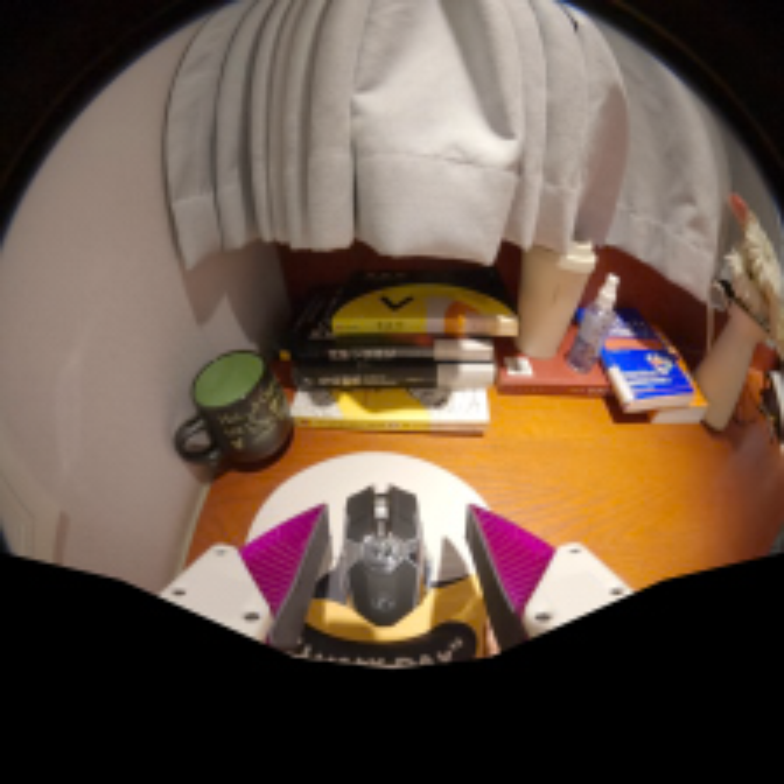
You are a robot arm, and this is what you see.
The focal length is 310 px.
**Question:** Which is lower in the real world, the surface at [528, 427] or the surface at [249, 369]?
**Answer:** the surface at [528, 427]

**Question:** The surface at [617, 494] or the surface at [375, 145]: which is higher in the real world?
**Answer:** the surface at [375, 145]

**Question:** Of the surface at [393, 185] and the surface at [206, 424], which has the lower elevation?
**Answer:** the surface at [206, 424]

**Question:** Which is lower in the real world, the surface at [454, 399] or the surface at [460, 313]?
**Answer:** the surface at [454, 399]

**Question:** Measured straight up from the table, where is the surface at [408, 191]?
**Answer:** 0.24 m

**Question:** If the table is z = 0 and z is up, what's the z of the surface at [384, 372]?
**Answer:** 0.05 m

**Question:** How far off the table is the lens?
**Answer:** 0.26 m

